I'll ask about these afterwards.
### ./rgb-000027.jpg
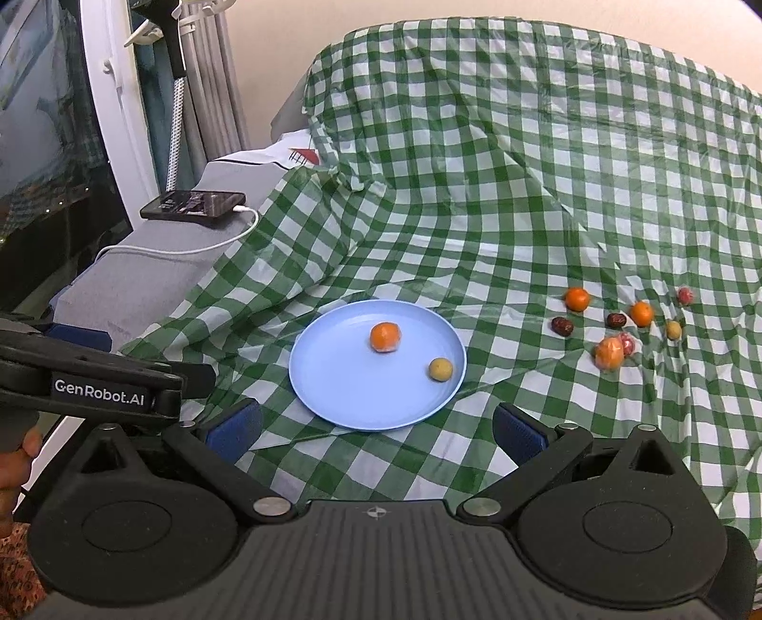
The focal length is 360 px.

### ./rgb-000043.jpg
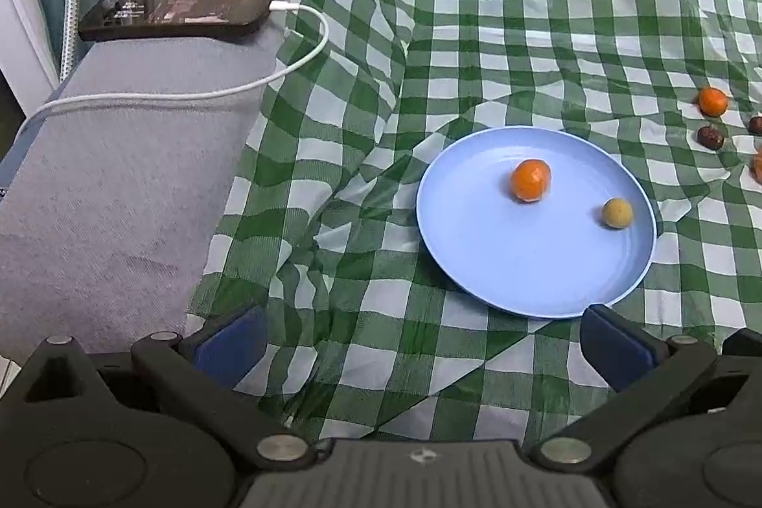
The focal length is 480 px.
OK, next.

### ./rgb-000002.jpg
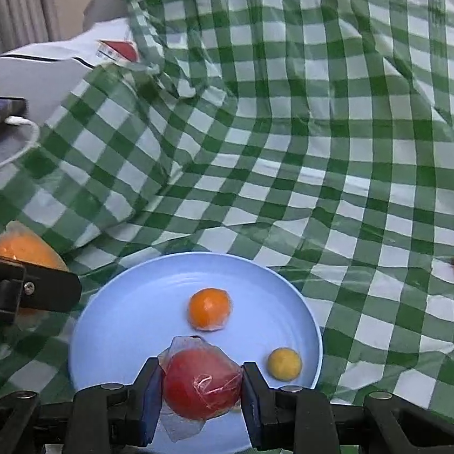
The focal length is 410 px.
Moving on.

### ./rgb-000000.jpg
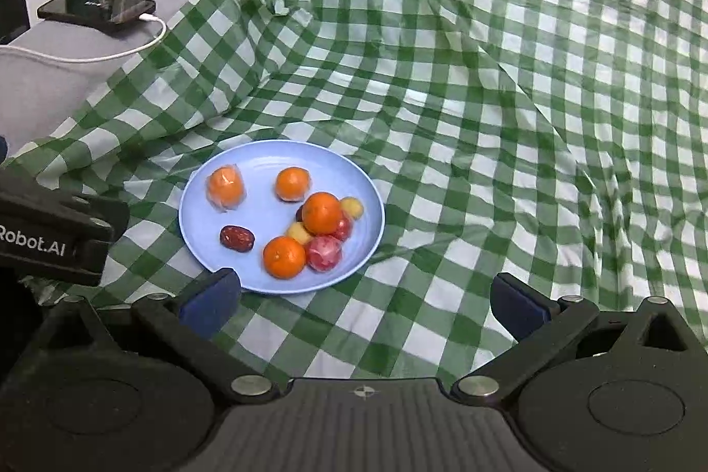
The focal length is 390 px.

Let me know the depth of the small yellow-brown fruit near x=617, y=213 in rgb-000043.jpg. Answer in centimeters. 37.8
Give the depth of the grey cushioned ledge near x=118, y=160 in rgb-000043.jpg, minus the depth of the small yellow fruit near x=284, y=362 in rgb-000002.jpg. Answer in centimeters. -6.5
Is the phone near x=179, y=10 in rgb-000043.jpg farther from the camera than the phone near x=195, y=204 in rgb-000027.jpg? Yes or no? no
